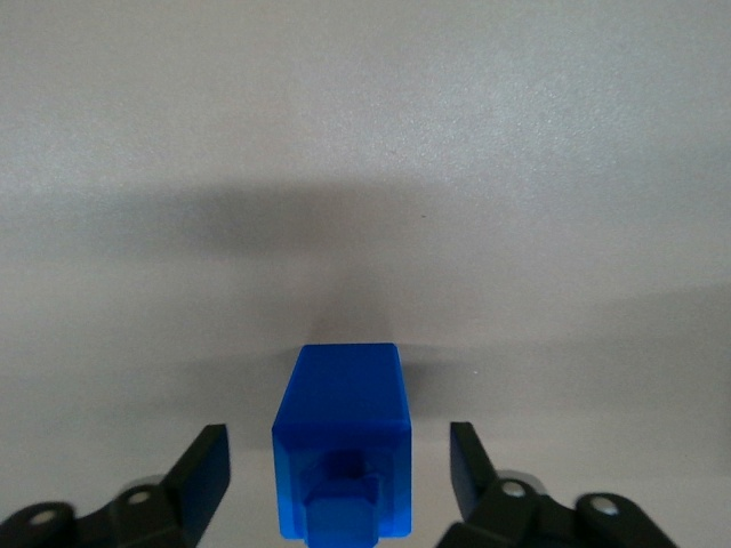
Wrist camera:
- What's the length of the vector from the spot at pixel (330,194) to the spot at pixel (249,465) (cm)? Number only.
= 14.3
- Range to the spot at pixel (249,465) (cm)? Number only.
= 22.4
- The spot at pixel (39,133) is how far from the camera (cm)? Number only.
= 18.9
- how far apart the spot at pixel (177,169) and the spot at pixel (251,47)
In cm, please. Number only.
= 6.1
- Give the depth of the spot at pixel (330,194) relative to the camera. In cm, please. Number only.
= 19.3
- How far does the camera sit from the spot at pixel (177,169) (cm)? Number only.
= 19.1
